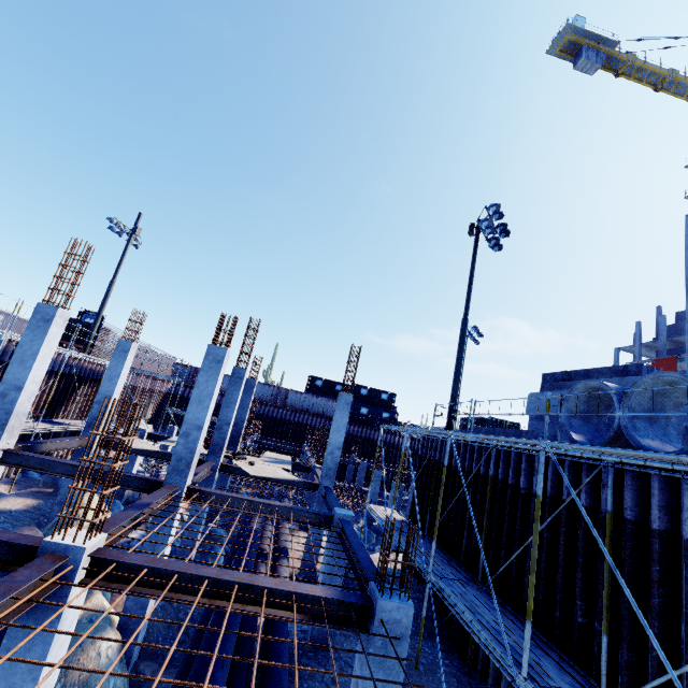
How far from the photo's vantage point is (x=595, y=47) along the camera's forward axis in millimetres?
39531

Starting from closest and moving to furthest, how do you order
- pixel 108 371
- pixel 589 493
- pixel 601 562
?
pixel 601 562
pixel 589 493
pixel 108 371

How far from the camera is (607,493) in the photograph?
670 cm

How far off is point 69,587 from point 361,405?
39.2 meters

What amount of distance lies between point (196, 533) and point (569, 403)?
46.8ft

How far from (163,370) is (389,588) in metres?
39.4

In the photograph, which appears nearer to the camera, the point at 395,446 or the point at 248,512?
the point at 248,512

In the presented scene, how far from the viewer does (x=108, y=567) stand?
517 cm

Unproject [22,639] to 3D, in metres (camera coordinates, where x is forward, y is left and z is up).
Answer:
(4.63, 4.34, -3.97)

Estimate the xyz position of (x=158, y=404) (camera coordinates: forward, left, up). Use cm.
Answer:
(3575, 1927, -631)

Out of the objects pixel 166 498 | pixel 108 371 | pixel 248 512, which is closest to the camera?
pixel 166 498

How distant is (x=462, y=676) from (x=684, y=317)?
3045 inches

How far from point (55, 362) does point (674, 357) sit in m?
71.8

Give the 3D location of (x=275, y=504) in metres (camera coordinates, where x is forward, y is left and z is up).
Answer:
(10.14, 2.01, -4.74)

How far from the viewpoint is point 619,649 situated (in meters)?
6.05

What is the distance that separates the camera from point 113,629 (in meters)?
8.75

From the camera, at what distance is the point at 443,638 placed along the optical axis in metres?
10.7

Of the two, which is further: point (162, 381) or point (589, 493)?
point (162, 381)

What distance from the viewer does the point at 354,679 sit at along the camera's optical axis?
5539mm

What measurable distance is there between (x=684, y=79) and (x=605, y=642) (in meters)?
61.5

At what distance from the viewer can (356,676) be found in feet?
13.2

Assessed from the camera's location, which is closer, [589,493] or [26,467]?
[589,493]

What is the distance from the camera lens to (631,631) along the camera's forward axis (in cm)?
587
